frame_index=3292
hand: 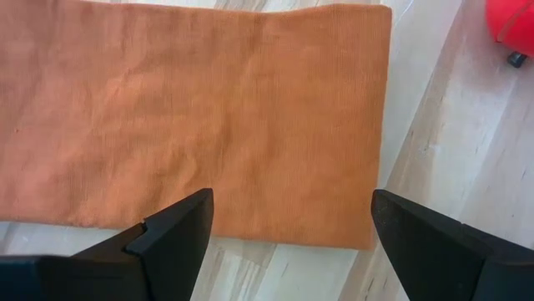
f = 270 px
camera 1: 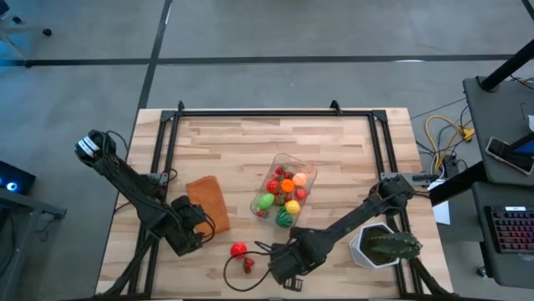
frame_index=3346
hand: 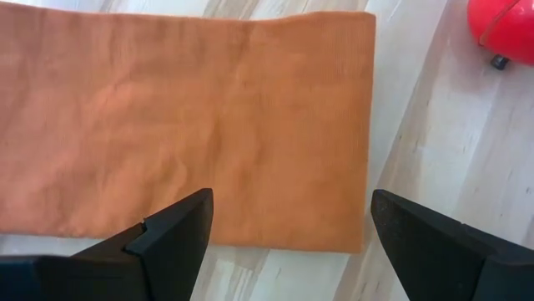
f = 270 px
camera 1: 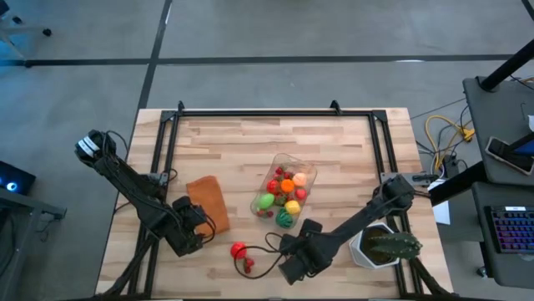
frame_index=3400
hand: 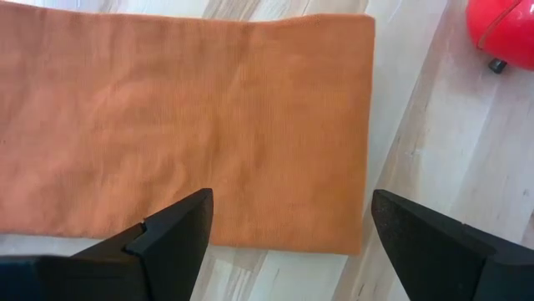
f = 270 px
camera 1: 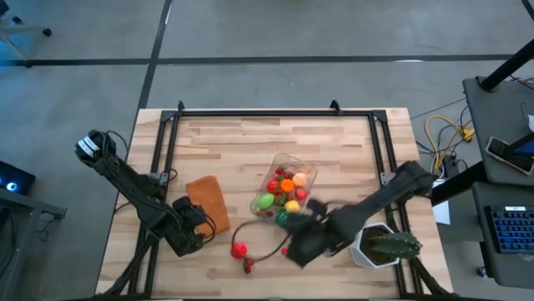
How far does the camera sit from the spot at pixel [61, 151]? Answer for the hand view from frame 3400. 14.5 cm.
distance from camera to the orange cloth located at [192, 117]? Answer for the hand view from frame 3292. 14.7 cm.
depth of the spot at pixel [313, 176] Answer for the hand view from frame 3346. 14.1 cm.
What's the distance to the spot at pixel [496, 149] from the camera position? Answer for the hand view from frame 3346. 15.6 cm.
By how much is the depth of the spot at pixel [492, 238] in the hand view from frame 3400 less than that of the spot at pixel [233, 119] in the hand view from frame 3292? 8.0 cm.
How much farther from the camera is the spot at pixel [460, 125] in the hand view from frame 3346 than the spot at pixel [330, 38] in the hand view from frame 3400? 2.5 cm.
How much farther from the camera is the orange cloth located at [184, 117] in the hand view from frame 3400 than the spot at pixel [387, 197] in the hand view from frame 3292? 5.2 cm.
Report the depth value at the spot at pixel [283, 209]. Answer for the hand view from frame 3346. 14.3 cm.
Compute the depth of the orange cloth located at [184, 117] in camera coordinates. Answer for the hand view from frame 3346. 14.8 cm.
